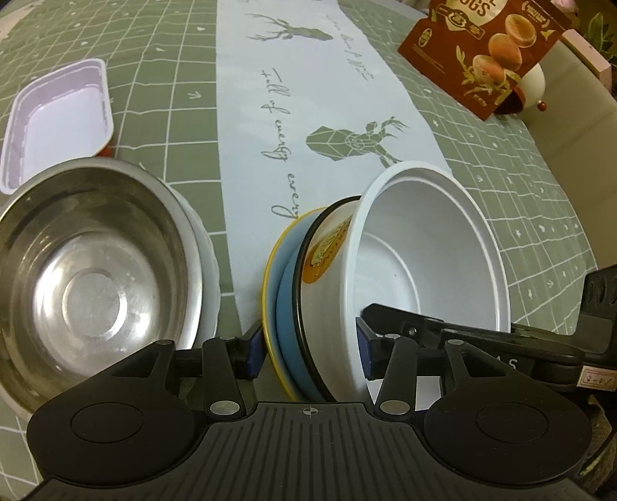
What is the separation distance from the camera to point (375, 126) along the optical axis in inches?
13.07

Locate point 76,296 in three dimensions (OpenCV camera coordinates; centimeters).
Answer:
(-16.8, 3.0, 15.6)

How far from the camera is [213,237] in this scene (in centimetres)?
21.3

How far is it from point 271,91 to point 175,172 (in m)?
0.160

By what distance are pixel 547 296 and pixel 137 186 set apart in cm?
52.9

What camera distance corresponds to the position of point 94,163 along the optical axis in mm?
143

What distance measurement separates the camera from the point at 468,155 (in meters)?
0.397

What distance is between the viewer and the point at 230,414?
0.189 ft

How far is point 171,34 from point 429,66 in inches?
19.57

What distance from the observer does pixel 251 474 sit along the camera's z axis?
4.0 centimetres

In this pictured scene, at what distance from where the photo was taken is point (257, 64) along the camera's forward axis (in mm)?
317

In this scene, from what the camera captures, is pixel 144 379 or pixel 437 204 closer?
pixel 144 379

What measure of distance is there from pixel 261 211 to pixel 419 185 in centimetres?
13.4

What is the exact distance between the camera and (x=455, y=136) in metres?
0.406

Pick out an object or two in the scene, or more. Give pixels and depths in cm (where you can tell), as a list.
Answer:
- yellow plate [270, 270]
- quail-egg box [490, 50]: 38.7 cm
- white dish [210, 270]: 16.3 cm
- steel bowl [89, 285]: 16.3 cm
- blue plate [285, 308]
- lilac tray [58, 120]

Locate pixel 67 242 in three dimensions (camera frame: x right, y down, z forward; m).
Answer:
(-0.179, -0.009, 0.157)

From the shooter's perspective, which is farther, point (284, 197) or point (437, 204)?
point (284, 197)

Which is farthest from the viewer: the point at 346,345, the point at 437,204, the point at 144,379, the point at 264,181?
the point at 264,181
